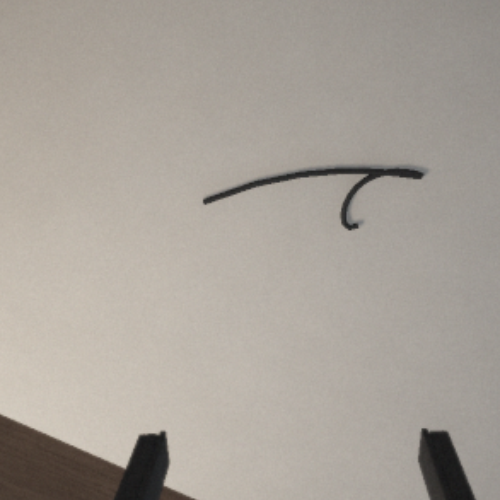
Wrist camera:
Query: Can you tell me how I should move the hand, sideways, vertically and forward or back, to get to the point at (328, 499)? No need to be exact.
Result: 0.03 m right / 0.31 m down / 0.28 m forward
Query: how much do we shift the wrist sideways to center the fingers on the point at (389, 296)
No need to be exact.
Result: 0.08 m right
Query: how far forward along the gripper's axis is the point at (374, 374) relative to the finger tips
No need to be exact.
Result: 0.28 m
